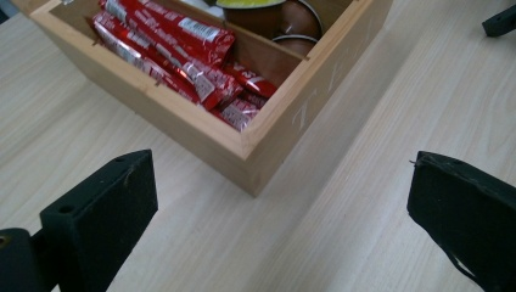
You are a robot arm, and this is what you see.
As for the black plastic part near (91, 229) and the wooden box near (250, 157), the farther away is the wooden box.
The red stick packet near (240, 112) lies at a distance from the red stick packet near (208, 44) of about two inches.
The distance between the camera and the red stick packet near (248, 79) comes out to eight inches.
